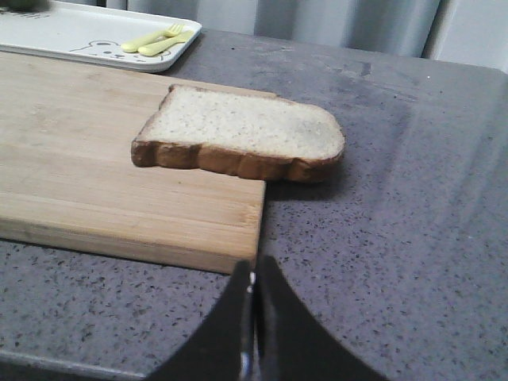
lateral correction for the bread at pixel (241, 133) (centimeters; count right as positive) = -1.1
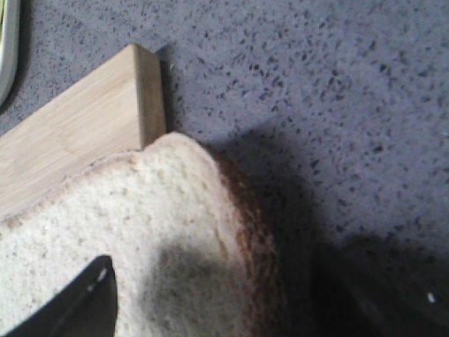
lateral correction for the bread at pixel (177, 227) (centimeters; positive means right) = -1.3
